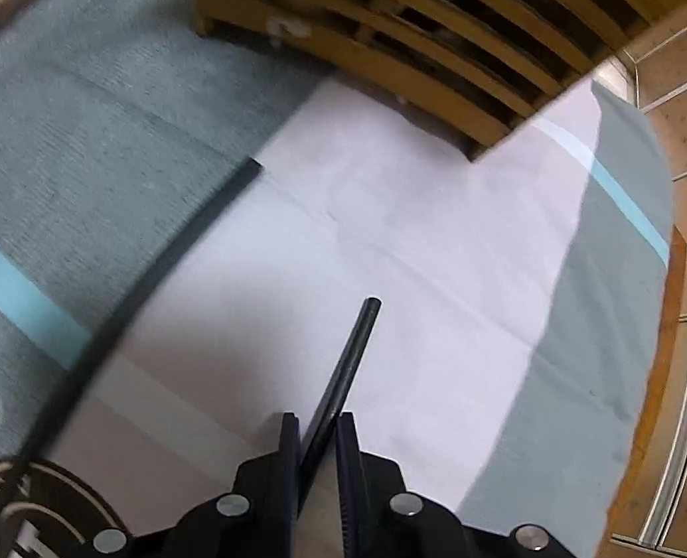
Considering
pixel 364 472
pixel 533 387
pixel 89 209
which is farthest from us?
pixel 533 387

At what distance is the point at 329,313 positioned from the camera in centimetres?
12.8

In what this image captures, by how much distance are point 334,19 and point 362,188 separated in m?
0.066

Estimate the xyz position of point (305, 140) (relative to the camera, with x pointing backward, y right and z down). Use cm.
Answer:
(-14.1, -1.3, -5.0)

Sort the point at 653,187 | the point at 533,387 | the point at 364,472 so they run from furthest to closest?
the point at 653,187 → the point at 533,387 → the point at 364,472

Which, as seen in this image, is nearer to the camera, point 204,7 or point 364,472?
point 364,472

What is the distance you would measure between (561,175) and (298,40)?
5.17 inches

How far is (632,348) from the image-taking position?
16.0 cm

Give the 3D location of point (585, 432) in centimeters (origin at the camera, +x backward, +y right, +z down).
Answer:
(-14.2, 10.3, 6.1)

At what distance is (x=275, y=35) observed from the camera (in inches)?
5.48

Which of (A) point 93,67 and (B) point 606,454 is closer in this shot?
(A) point 93,67

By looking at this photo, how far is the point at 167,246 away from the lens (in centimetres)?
11.8

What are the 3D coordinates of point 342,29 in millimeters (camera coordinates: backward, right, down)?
(-130, 1, -92)

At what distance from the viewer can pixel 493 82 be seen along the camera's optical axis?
0.126 metres

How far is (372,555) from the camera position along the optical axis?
0.063m

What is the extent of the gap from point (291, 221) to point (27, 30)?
0.474 ft

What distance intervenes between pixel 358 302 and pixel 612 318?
0.124 m

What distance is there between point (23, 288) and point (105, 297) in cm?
3.0

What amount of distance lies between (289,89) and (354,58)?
2.7 cm

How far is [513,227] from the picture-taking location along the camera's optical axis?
0.157m

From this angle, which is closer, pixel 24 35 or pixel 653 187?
pixel 24 35

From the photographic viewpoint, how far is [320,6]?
0.413ft

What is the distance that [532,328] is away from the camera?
14.7 cm
